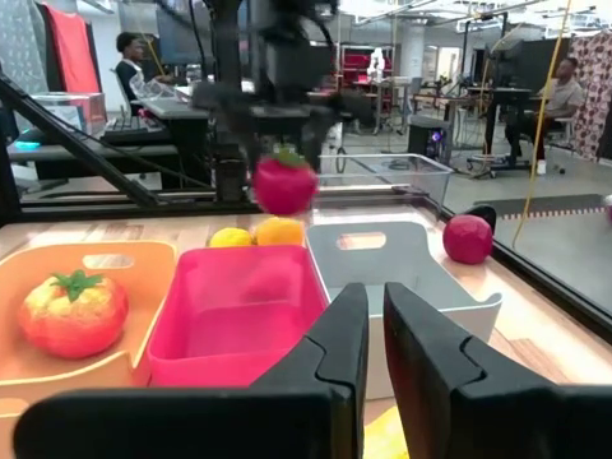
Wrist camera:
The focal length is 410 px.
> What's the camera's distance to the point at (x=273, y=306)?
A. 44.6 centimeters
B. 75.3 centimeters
A
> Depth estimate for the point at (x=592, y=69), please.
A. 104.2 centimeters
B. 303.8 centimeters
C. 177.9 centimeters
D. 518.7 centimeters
D
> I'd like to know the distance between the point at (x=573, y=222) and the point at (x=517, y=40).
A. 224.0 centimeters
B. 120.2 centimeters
A
